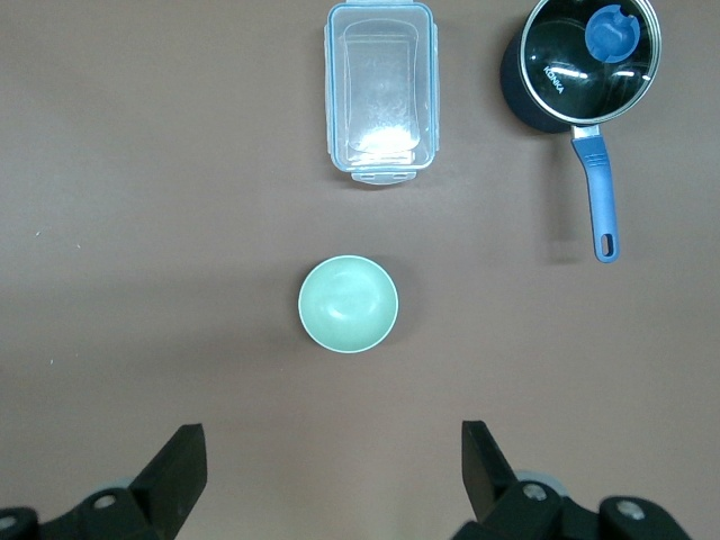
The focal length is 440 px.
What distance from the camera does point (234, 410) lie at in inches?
25.29

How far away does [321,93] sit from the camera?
599 mm

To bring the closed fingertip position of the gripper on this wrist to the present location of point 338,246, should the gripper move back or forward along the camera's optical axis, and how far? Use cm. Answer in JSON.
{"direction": "forward", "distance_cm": 45.9}

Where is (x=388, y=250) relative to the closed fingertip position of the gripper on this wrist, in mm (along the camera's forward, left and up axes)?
(462, -48, 90)

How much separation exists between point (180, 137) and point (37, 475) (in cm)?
54.6

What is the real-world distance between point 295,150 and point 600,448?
0.64 m

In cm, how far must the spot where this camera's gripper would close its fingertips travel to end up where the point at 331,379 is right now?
48.9

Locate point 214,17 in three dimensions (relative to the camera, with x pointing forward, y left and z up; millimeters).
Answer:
(583, 201, 344)

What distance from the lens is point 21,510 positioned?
0.332 feet

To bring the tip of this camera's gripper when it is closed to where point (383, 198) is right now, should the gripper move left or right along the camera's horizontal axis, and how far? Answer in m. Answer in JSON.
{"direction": "right", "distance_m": 0.039}

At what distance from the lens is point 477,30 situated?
0.59 metres

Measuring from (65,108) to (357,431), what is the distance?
2.017ft

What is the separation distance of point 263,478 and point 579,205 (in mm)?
618

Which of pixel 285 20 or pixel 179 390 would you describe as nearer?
pixel 285 20

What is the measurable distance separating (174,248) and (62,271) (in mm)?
166

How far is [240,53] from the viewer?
58.9 cm

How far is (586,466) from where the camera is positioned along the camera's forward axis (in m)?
0.66

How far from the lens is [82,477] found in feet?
2.13

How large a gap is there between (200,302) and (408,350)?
31.0cm

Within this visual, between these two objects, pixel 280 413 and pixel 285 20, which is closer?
pixel 285 20

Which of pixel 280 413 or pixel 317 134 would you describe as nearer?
pixel 317 134

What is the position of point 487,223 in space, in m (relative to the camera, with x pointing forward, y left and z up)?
(0.623, -0.179, 0.069)

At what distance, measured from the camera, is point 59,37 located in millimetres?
582

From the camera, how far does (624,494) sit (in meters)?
0.67

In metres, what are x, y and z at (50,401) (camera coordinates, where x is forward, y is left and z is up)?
(0.637, 0.462, -0.191)
